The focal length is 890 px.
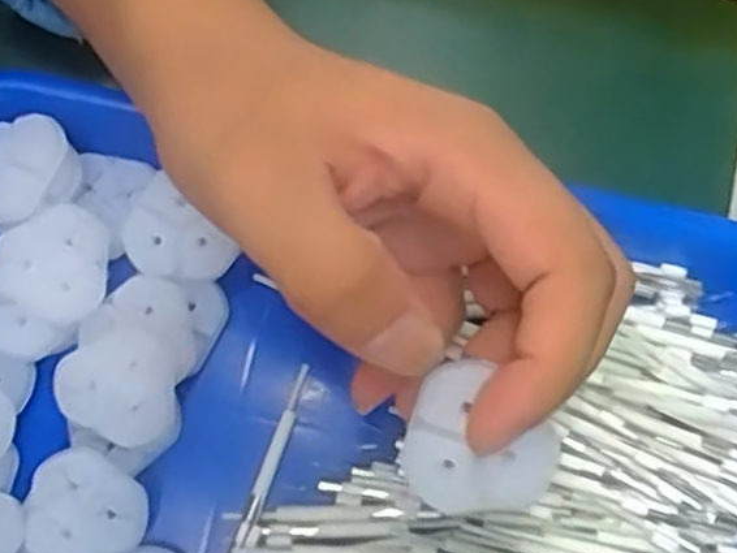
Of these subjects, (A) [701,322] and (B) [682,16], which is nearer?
(A) [701,322]

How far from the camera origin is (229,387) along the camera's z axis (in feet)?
1.01

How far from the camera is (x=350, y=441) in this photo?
0.30 metres

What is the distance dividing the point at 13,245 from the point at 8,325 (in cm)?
2.7

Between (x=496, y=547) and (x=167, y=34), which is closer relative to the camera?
(x=167, y=34)

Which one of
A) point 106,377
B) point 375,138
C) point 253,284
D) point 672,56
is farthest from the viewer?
point 672,56

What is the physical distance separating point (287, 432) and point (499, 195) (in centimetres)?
12.7

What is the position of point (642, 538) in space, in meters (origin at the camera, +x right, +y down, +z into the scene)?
(0.087, 0.083, 0.283)

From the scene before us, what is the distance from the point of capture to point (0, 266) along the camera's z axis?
283 millimetres

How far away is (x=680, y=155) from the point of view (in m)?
0.36

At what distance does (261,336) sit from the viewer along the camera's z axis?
1.015 ft

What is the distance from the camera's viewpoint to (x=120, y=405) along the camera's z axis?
0.918 feet

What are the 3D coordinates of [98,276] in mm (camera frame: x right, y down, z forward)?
(-87, 0, 285)

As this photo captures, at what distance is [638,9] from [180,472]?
0.763 feet

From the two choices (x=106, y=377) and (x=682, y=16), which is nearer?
(x=106, y=377)

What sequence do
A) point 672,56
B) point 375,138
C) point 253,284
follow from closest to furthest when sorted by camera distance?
point 375,138 → point 253,284 → point 672,56

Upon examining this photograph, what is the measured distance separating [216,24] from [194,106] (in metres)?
0.03

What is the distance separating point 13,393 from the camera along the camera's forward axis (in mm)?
290

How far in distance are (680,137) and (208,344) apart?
0.20 m

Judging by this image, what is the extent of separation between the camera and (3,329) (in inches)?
11.37

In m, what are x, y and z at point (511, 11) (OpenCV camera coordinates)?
(0.053, -0.100, 0.338)

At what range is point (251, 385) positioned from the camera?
30.8 cm

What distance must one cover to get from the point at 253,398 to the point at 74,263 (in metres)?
0.07
